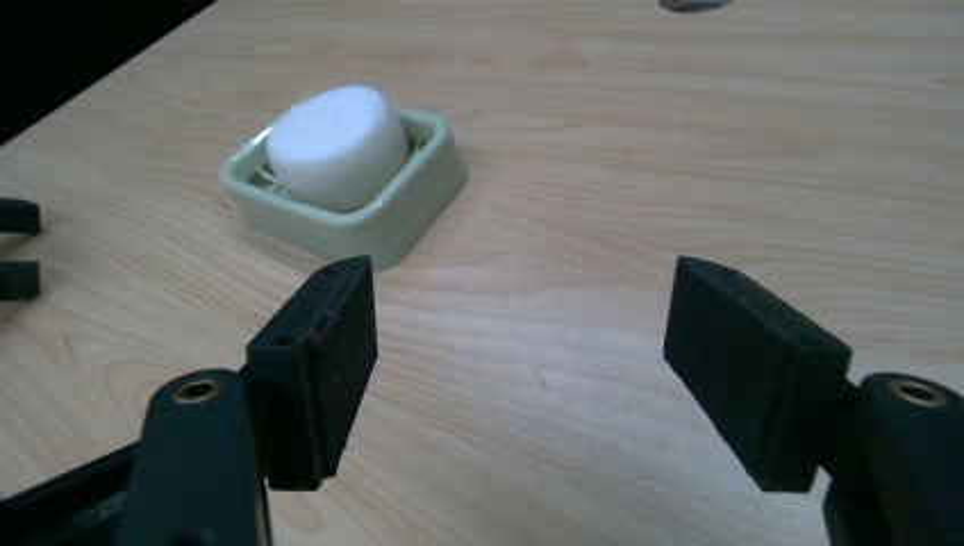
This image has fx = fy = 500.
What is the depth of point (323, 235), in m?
0.233
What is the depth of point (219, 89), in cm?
42.2
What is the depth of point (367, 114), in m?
0.232
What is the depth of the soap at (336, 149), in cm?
23.5
